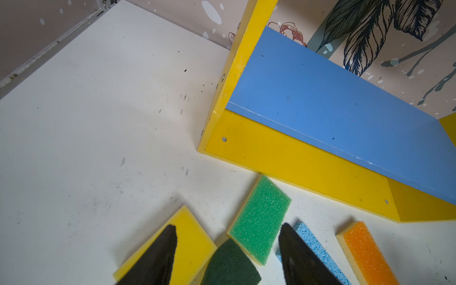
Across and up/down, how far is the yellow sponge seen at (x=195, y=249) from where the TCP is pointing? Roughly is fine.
2 inches left, 5 inches down

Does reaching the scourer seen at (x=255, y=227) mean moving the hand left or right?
right

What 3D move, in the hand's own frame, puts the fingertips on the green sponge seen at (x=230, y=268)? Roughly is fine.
0 inches right, 6 inches down, 2 inches forward

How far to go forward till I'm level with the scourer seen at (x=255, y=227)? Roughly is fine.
4 inches

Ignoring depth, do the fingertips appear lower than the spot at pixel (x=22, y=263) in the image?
no

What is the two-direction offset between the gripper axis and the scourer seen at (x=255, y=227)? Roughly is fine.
2 inches right, 6 inches down

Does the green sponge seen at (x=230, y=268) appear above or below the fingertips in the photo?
below

